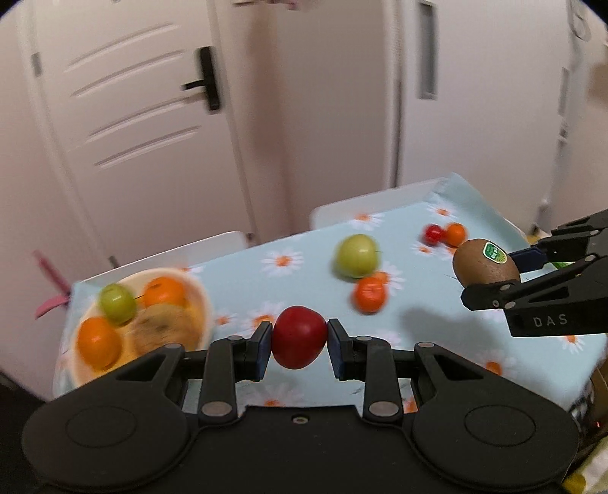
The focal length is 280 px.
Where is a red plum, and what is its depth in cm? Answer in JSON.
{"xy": [298, 336], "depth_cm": 13.9}
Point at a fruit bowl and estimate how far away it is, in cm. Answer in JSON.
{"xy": [198, 300], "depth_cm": 31.5}
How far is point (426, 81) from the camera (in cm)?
39.9
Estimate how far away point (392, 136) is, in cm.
45.4
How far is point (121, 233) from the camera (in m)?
1.162
